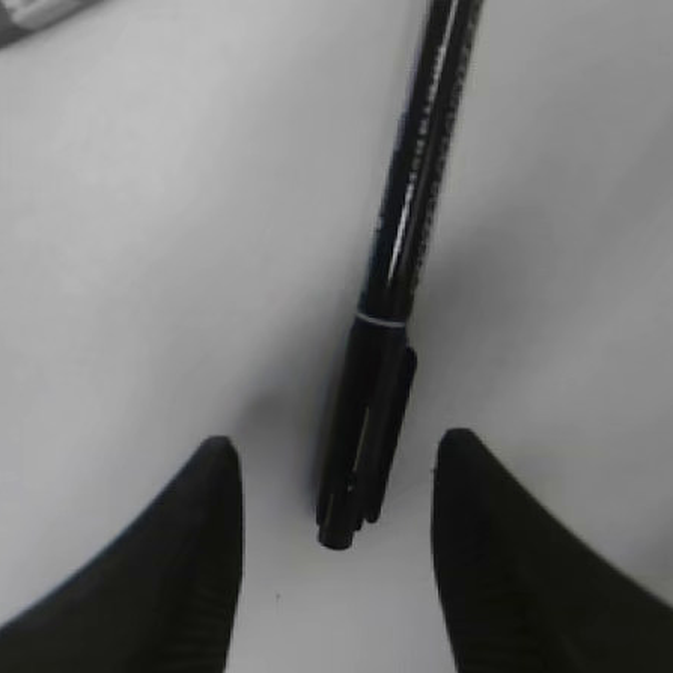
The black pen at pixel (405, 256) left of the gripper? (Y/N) N
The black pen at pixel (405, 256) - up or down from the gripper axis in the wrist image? That's a move up.
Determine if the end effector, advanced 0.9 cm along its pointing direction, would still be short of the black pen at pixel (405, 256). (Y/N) Y
